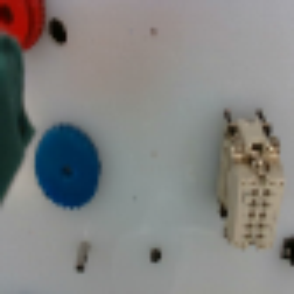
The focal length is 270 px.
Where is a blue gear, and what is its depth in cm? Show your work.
Position in the image: (68, 162)
Edges: (43, 143), (93, 192)
Apparent span = √((93 - 43)² + (192 - 143)²) = 70 px
Real span ≈ 8.0 cm
Distance from the camera = focal length · real span / apparent span = 270 · 8.0 / 70 = 30.9 cm
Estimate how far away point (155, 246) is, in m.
0.321
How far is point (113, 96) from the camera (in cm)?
26.7
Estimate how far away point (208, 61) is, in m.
0.246
